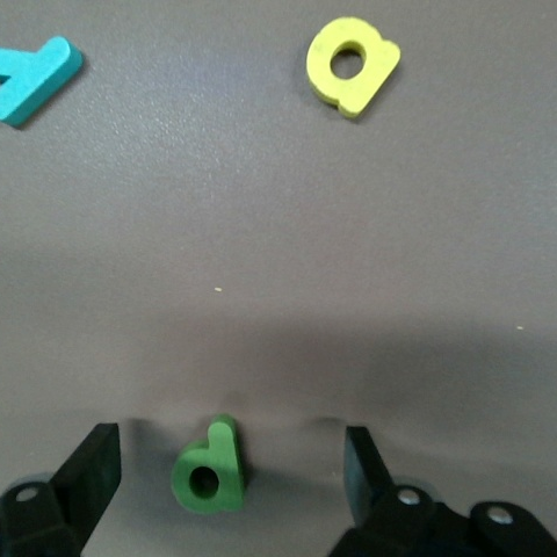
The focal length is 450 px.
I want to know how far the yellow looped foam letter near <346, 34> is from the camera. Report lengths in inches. around 5.4 inches
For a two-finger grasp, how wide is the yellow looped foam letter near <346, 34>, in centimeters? around 2.6 centimeters
